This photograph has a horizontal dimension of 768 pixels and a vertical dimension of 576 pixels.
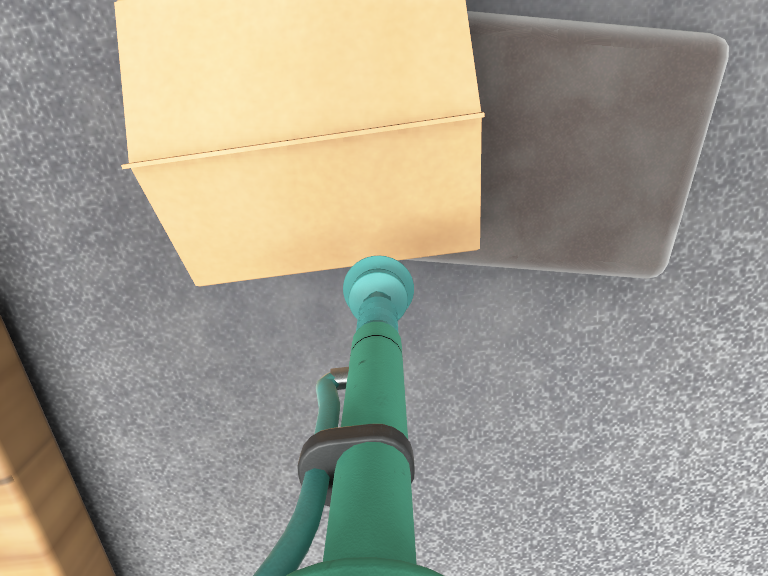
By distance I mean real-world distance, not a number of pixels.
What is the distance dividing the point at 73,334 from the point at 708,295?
1.730 ft

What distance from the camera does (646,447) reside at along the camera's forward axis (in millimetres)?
460

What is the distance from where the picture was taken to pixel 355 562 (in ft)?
0.232

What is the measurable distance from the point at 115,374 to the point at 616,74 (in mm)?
452

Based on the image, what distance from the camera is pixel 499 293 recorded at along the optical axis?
0.407 m

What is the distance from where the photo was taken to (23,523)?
1.322 ft

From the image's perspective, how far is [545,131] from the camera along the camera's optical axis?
0.334 metres

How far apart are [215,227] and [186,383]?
0.210 metres

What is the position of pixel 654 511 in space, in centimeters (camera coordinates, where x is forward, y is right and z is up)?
(48.6, 26.3, -21.8)

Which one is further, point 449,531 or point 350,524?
point 449,531

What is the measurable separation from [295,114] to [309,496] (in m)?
0.193

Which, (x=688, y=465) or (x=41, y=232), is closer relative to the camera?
(x=41, y=232)

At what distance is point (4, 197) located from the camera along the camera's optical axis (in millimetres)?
380

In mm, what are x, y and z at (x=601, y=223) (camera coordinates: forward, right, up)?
(356, 155, 46)

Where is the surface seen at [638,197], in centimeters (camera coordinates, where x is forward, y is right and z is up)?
(34.9, 17.8, 6.3)

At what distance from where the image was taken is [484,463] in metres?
0.466

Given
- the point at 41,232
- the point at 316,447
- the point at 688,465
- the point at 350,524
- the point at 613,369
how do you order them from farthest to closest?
the point at 688,465 → the point at 613,369 → the point at 41,232 → the point at 316,447 → the point at 350,524

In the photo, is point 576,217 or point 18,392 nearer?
point 576,217

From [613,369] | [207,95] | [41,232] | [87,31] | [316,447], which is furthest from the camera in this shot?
[613,369]

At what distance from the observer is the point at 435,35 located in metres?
0.247

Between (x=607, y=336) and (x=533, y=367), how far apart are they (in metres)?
0.066

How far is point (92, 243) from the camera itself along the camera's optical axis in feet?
1.289

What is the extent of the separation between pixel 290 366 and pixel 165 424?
0.132 m
